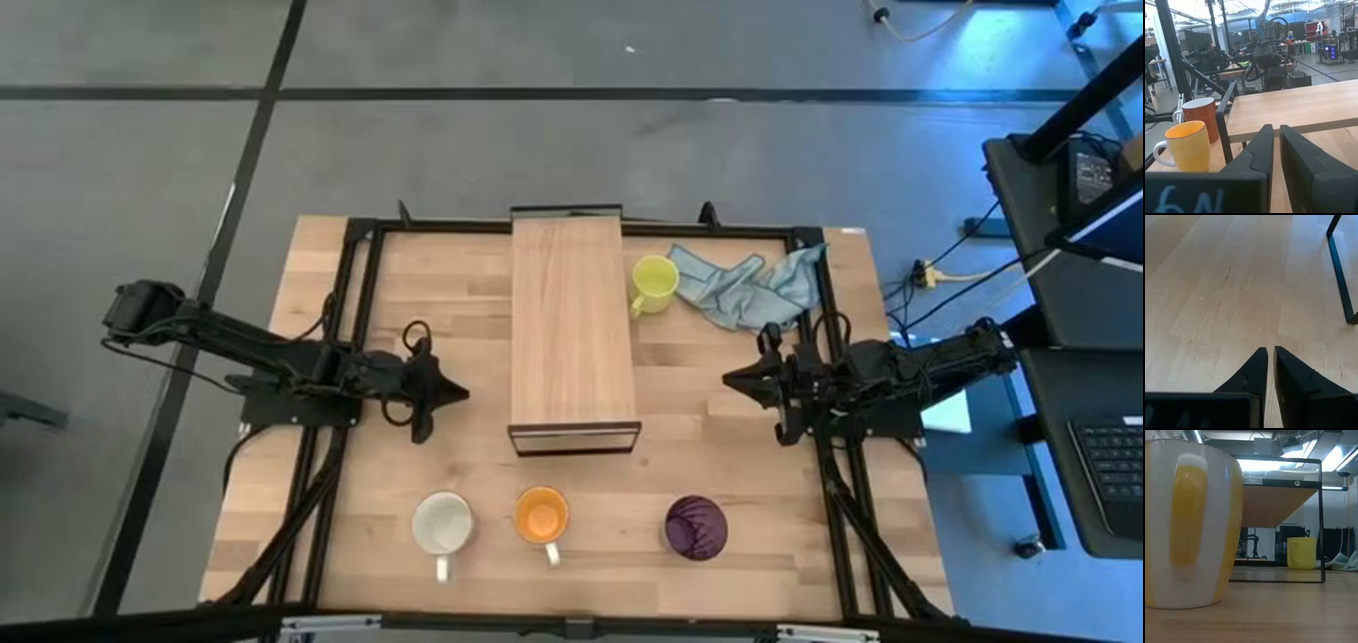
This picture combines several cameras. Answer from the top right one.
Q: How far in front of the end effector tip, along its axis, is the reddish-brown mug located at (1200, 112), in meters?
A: 0.376 metres
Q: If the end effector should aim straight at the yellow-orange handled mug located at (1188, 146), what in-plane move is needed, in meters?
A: 0.146 metres left and 0.156 metres down
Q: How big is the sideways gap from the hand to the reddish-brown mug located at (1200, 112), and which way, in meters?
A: 0.157 metres left
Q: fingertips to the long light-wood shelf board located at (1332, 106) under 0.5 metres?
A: yes
